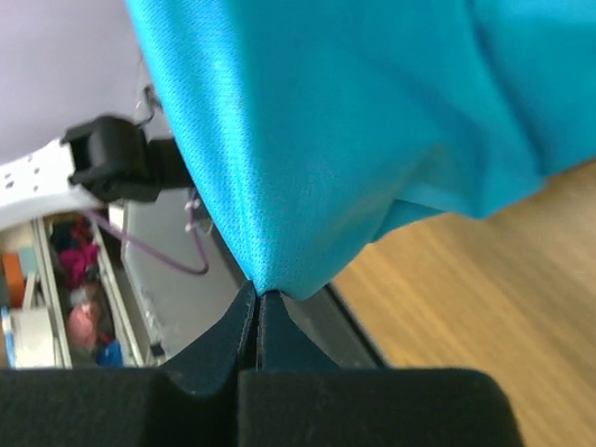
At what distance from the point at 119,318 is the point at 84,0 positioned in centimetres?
192.3

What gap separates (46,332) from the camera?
6.599ft

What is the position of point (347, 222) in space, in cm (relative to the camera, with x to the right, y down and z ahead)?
(1.7, 0.0, 15.6)

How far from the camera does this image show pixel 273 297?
12.4cm

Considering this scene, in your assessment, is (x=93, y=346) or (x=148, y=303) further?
(x=93, y=346)

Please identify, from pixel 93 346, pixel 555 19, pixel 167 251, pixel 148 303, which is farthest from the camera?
pixel 93 346

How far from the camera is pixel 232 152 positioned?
0.463 feet

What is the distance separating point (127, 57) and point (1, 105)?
0.20m

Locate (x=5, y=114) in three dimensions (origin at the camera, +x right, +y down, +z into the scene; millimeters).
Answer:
(-453, -168, 656)

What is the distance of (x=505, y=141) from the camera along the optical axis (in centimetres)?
20.8

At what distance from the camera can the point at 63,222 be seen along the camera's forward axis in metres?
2.59

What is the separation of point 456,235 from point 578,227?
0.07m

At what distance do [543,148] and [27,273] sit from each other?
260.0cm

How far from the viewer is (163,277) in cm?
78.7

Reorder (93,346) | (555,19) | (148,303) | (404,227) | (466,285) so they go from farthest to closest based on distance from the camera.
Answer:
(93,346) → (148,303) → (404,227) → (466,285) → (555,19)

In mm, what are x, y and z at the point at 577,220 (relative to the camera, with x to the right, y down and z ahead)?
(125, -1, 201)

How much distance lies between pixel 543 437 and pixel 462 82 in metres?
0.18

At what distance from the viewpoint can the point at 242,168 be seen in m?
0.14

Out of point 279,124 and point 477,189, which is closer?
point 279,124

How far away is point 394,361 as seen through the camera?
31.3 cm

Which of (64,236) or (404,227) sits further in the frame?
(64,236)

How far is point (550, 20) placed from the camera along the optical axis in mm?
196

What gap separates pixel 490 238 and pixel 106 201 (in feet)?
1.23
